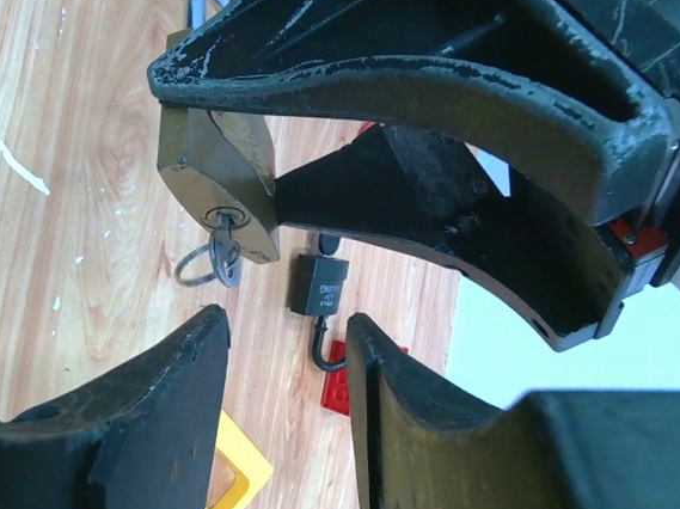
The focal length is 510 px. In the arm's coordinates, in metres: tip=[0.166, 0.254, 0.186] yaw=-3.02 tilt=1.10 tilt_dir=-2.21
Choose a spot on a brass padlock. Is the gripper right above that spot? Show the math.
Brass padlock: pixel (216, 151)
Going straight down, the gripper lands at: (13, 259)
Gap right in the picture ≈ -0.007 m, ignoring height (the point only appears right of the landing spot because of the viewpoint)
Gap up in the picture ≈ 0.047 m
Picture right, in the arm's axes = (cos(yaw), sin(yaw)) = (cos(-3.02), sin(-3.02)) = (-0.993, -0.121)
Picture up, in the arm's axes = (-sin(yaw), cos(yaw)) = (0.121, -0.993)
Move = gap right · picture right + gap up · picture up = -0.007 · (-0.993, -0.121) + 0.047 · (0.121, -0.993) = (0.013, -0.046) m
New position = tip + move = (0.166, 0.254) + (0.013, -0.046) = (0.179, 0.208) m
Length of the move = √(0.013² + (-0.046)²) = 0.048 m
Lined up (within 0.02 m)? 0.048 ≥ 0.02, so no
